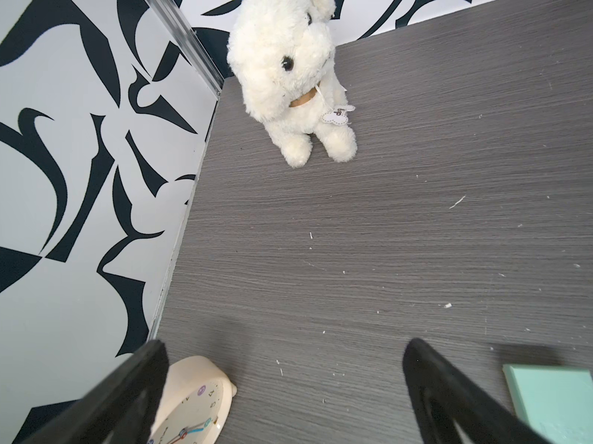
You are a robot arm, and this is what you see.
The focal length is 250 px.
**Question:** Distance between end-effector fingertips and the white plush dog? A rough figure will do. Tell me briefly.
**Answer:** The white plush dog is 258 millimeters away.

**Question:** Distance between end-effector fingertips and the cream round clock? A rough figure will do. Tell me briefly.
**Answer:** The cream round clock is 224 millimeters away.

